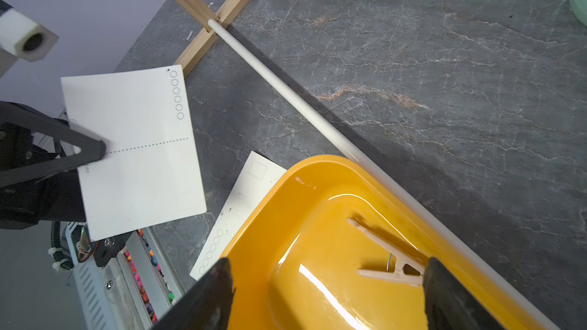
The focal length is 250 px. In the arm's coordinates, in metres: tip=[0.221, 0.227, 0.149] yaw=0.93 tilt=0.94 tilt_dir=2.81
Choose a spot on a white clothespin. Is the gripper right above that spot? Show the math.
White clothespin: pixel (403, 259)
Spot straight below the gripper: (388, 261)
Gap right in the picture ≈ 0.013 m
Gap up in the picture ≈ 0.002 m
Picture right, in the arm's axes = (cos(yaw), sin(yaw)) = (cos(0.93), sin(0.93)) = (0.598, 0.802)
Picture up, in the arm's axes = (-sin(yaw), cos(yaw)) = (-0.802, 0.598)
Move = gap right × picture right + gap up × picture up = 0.013 × (0.598, 0.802) + 0.002 × (-0.802, 0.598) = (0.006, 0.012) m
Goal = tip + move = (0.221, 0.227) + (0.006, 0.012) = (0.227, 0.239) m
Length of the move = √(0.006² + 0.012²) = 0.013 m
Lined up (within 0.02 m)? 0.013 < 0.02, so yes
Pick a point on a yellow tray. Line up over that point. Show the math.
Yellow tray: pixel (312, 312)
Spot straight below the gripper: (388, 261)
Gap right in the picture ≈ -0.069 m
Gap up in the picture ≈ -0.038 m
Picture right, in the arm's axes = (cos(yaw), sin(yaw)) = (cos(0.93), sin(0.93)) = (0.598, 0.802)
Picture up, in the arm's axes = (-sin(yaw), cos(yaw)) = (-0.802, 0.598)
Move = gap right × picture right + gap up × picture up = -0.069 × (0.598, 0.802) + (-0.038) × (-0.802, 0.598) = (-0.011, -0.078) m
Goal = tip + move = (0.221, 0.227) + (-0.011, -0.078) = (0.210, 0.149) m
Length of the move = √((-0.011)² + (-0.078)²) = 0.079 m
Lined up before the move (within 0.02 m)? 0.079 ≥ 0.02, so no
